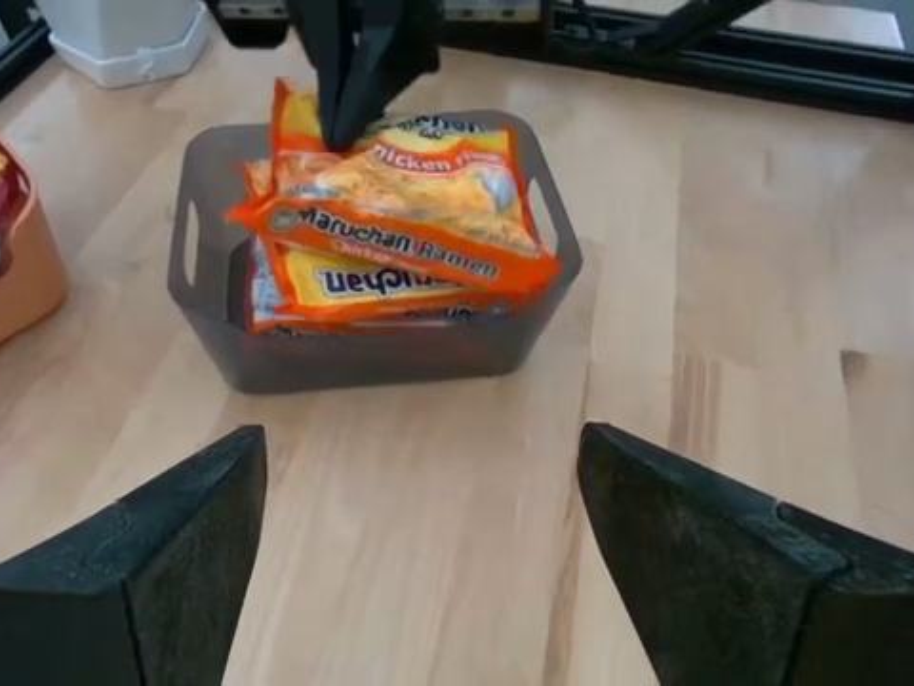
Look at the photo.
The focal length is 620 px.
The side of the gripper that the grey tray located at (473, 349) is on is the right.
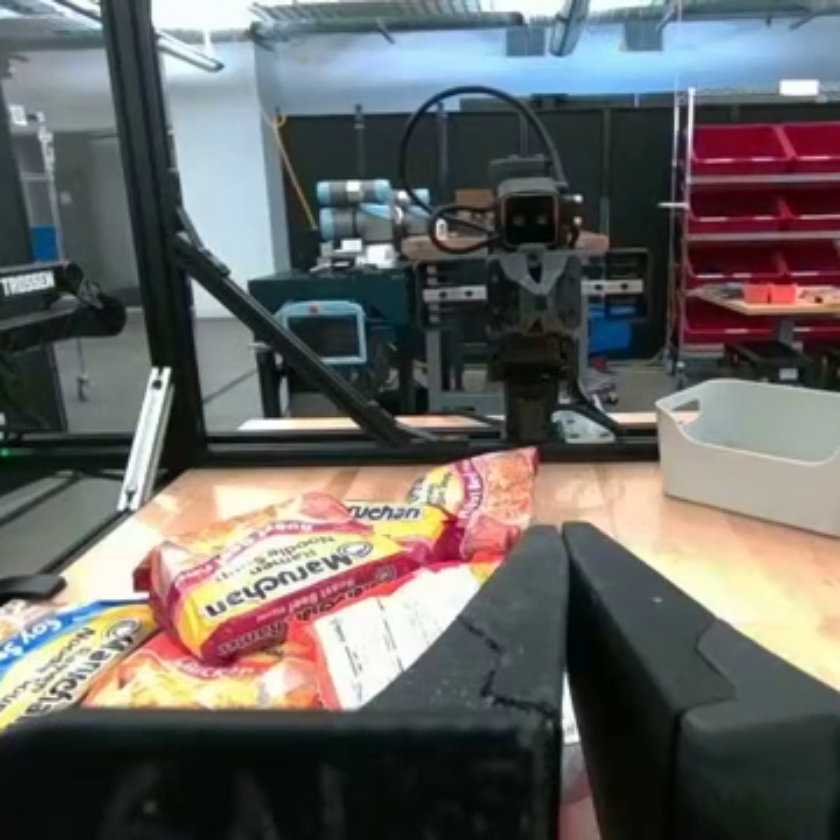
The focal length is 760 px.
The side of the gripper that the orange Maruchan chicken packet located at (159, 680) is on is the left.
